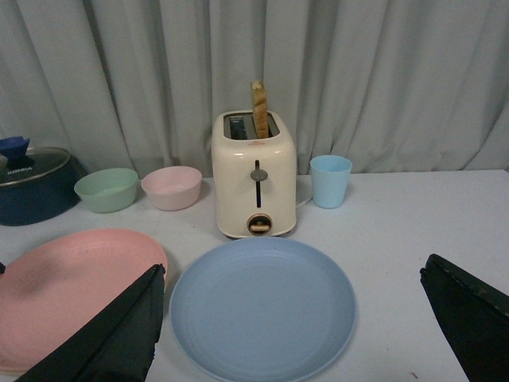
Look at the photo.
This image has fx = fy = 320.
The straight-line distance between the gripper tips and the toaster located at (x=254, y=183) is 36.6 cm.
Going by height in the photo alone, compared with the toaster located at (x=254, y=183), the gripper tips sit lower.
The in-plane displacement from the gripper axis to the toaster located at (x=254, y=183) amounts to 0.9 cm to the left and 14.8 cm down.
